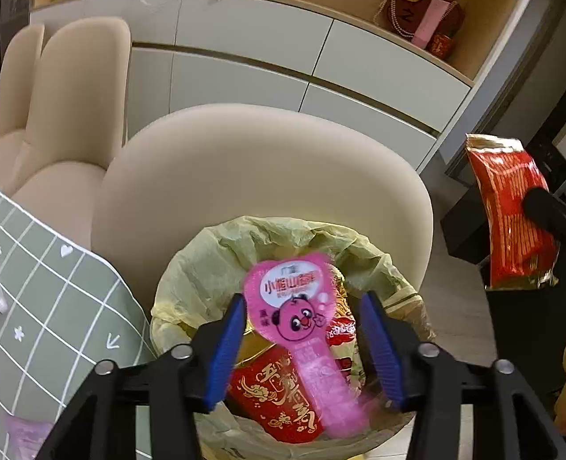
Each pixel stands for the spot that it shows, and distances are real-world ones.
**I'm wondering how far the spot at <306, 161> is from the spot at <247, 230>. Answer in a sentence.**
A string stretched from the spot at <247, 230> to the spot at <306, 161> would measure 3 in.

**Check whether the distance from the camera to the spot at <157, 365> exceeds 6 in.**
No.

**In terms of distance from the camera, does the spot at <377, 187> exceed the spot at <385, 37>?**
No.

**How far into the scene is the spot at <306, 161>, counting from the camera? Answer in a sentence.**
The camera is separated from the spot at <306, 161> by 9 in.

